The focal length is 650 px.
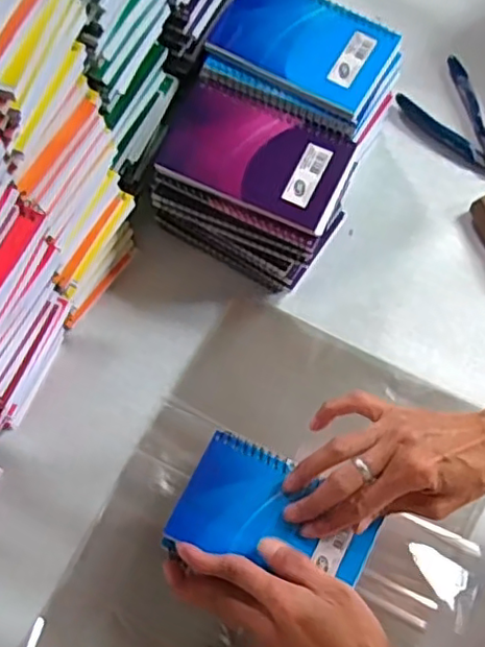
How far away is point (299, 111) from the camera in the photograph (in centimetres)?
52.7

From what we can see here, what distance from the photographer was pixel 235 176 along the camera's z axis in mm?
494

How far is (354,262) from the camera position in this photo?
56.6 cm

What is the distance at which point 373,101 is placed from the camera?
1.752 ft

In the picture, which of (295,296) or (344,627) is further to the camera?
(295,296)

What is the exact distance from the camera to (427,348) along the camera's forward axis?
53.6 cm

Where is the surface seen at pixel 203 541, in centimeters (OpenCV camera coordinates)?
(-2.6, 14.8, 41.8)

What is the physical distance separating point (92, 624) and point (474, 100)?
0.55 meters

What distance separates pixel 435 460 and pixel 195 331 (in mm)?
230

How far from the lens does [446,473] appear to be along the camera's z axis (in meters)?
0.39

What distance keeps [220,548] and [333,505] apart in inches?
3.20

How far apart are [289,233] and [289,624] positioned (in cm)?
27.2

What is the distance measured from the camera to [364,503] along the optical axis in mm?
396

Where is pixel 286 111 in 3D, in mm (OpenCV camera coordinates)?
(34, -157, 529)

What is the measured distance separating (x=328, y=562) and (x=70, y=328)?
28.2cm

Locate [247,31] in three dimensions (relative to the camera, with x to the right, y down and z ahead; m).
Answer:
(0.004, -0.226, 0.564)

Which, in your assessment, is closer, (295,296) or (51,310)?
(51,310)

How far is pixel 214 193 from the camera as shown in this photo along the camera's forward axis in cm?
49.6

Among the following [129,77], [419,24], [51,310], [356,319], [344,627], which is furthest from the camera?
[419,24]

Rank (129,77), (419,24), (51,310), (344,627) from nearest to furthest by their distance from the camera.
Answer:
(344,627) < (51,310) < (129,77) < (419,24)

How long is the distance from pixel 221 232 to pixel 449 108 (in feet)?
0.86

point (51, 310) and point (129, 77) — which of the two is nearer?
point (51, 310)

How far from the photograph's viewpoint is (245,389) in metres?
0.53
